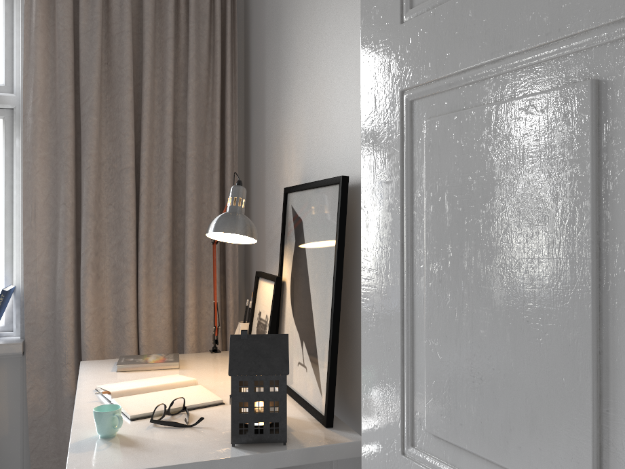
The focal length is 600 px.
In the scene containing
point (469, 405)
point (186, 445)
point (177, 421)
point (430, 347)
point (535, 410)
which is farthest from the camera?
point (177, 421)

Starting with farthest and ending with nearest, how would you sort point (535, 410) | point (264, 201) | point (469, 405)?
point (264, 201) > point (469, 405) > point (535, 410)

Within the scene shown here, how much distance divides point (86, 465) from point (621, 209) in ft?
3.63

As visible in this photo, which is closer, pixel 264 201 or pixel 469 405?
pixel 469 405

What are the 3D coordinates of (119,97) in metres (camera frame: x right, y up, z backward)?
(-0.77, 0.55, -2.39)

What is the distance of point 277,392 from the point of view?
1.35 m

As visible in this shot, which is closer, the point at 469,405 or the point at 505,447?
the point at 505,447

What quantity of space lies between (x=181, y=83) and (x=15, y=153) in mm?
729

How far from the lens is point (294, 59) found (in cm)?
200

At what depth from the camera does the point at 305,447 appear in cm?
134

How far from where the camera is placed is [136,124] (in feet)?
8.11

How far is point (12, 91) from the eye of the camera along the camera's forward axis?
2.46 metres

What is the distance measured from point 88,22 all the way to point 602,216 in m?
2.21

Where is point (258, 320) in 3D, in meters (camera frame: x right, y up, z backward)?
(-0.18, -0.29, -2.03)

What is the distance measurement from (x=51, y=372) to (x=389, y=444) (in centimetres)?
176

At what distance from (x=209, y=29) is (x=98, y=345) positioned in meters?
1.37

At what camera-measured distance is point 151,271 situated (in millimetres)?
2435

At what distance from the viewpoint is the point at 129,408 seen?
5.20ft

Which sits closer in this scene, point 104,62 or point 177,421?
point 177,421

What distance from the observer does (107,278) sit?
94.2 inches

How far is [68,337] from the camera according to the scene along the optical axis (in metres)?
2.31

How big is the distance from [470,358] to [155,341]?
5.90ft

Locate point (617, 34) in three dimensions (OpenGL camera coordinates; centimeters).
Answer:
(34, 22, -66)
